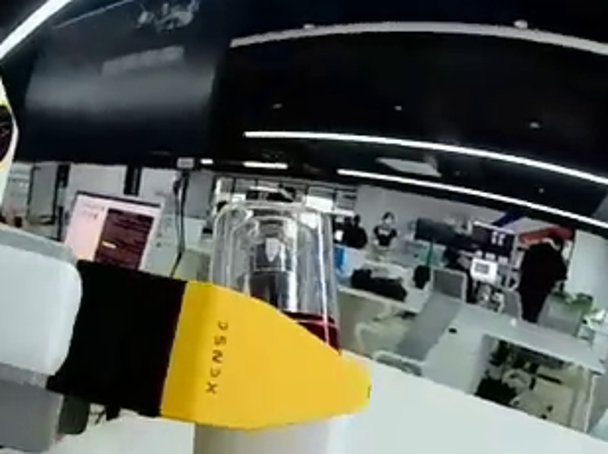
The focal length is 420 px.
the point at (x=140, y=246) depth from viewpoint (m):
0.711
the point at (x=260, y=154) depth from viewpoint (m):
6.187
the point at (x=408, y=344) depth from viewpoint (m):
2.200
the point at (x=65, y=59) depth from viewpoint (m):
0.759
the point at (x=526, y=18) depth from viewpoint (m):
2.211
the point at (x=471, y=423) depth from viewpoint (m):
0.873
